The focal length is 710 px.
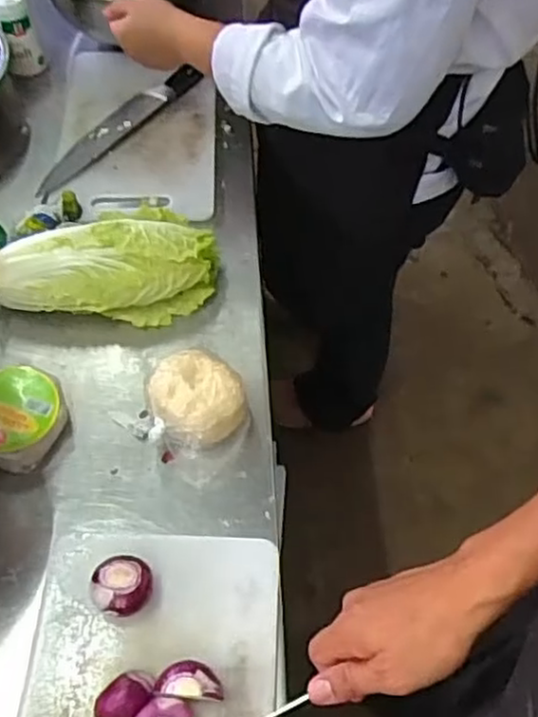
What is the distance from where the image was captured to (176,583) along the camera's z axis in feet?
2.009

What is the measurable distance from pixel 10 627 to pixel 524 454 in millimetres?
1268

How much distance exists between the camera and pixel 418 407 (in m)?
1.613

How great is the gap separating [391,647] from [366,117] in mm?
484

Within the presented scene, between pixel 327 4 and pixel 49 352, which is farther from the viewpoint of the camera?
pixel 49 352

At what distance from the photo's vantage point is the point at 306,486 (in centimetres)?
153.4

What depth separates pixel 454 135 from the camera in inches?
33.65

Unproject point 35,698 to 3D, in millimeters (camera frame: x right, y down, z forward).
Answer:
(-183, 266, 557)

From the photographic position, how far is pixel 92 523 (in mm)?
640

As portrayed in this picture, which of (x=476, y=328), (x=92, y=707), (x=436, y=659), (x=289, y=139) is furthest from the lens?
(x=476, y=328)

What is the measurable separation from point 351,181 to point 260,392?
13.01 inches

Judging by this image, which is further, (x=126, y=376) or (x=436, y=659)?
(x=126, y=376)

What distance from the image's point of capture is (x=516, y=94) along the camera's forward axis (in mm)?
827

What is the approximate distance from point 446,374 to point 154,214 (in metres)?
1.029

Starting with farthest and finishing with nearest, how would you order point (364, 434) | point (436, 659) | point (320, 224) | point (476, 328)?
point (476, 328) → point (364, 434) → point (320, 224) → point (436, 659)

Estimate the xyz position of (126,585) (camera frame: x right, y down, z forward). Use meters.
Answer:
(-0.116, 0.185, 0.577)

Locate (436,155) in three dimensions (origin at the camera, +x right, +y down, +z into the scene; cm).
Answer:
(20.4, -24.7, 85.0)

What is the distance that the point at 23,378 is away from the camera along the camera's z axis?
68.8 cm

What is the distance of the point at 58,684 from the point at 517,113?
0.780 meters

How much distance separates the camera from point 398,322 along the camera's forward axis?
1689 mm

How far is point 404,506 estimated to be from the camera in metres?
1.522

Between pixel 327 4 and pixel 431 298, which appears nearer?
pixel 327 4

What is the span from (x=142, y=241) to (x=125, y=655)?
0.394 metres
